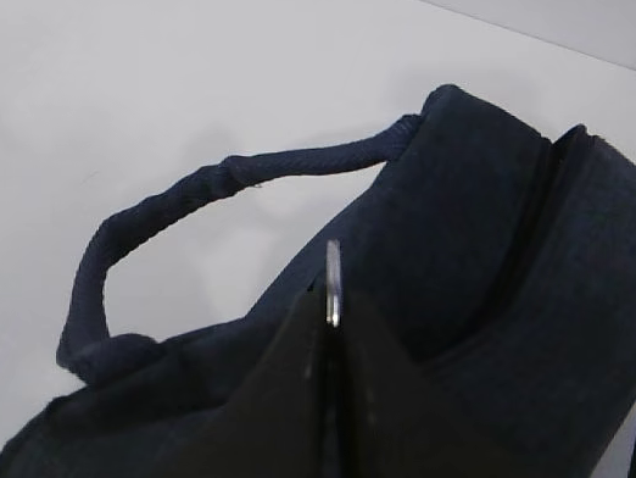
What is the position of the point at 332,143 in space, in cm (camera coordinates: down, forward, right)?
(-6.8, 42.0, 1.0)

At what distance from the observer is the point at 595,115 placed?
1.380 ft

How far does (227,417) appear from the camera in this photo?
3.05 inches

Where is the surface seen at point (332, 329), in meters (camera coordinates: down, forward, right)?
(0.016, 0.106, 0.002)

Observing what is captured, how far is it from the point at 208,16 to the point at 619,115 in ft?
1.079

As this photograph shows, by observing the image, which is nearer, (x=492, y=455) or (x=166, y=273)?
(x=492, y=455)

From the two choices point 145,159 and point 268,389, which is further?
point 145,159

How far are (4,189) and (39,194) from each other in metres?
0.025

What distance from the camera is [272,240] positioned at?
379mm

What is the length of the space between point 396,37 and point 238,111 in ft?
0.470

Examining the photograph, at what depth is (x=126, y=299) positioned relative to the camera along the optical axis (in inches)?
14.28

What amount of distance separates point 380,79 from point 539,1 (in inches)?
5.01

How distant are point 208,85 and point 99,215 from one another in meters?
0.130

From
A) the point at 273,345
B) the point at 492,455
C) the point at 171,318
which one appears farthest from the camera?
the point at 171,318

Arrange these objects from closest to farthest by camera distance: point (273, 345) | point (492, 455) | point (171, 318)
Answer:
point (492, 455), point (273, 345), point (171, 318)

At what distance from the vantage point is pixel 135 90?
451 mm

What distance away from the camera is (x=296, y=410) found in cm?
7.8

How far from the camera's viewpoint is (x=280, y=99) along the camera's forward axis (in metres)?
0.442

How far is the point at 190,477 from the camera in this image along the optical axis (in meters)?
0.065

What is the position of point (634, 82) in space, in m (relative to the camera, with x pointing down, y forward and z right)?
(-0.116, 0.433, 0.234)

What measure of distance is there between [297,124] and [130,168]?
12.0cm

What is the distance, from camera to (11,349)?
351 millimetres
